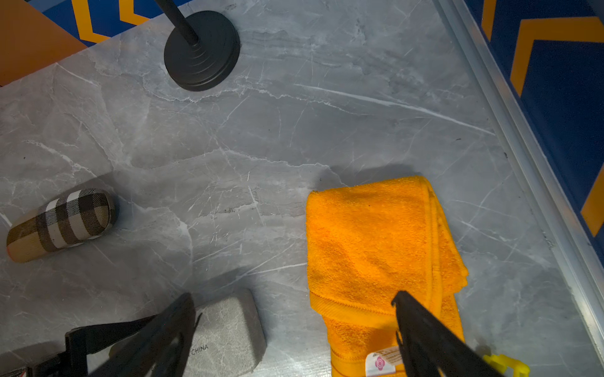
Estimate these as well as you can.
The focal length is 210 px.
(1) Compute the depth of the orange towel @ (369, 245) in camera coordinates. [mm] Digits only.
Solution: 206
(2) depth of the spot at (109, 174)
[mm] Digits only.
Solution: 313
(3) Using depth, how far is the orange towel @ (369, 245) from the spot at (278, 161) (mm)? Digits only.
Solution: 138
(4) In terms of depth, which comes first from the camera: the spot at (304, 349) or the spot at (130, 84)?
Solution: spot at (304, 349)
